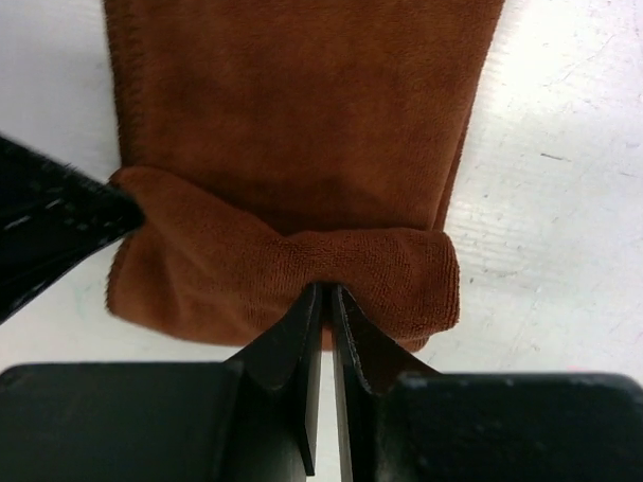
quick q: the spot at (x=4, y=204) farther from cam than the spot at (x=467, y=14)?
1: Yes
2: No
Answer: 2
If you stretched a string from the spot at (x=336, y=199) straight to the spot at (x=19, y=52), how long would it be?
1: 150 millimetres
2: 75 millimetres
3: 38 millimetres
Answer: 1
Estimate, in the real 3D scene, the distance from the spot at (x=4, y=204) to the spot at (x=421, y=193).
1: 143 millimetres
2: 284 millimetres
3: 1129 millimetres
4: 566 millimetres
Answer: 1
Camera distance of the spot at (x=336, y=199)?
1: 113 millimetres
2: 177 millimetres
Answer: 2
